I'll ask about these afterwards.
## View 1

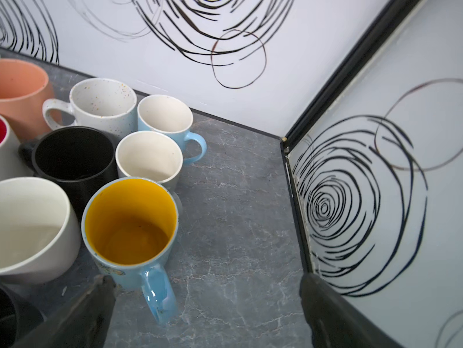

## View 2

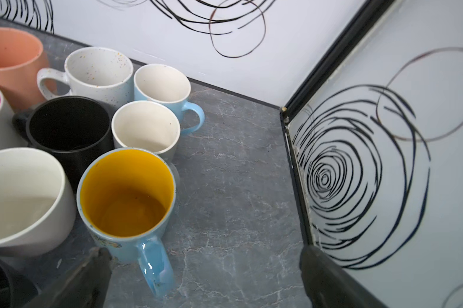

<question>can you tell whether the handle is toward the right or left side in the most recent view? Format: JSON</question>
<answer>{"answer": "left"}</answer>
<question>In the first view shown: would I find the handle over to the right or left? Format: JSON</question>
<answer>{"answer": "left"}</answer>
